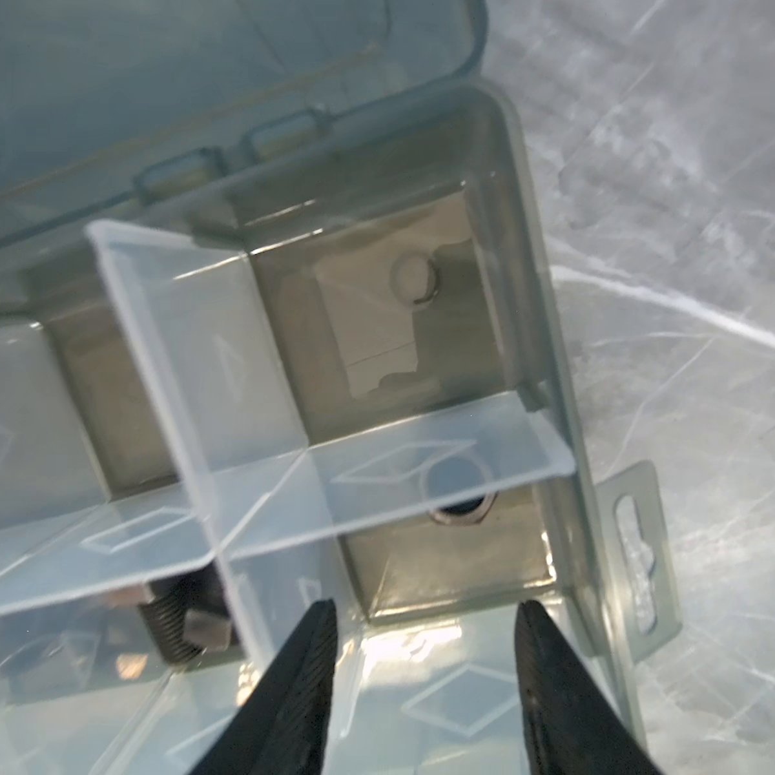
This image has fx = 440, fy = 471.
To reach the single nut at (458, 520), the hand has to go right.
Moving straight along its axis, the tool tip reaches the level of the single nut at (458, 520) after 45 mm.
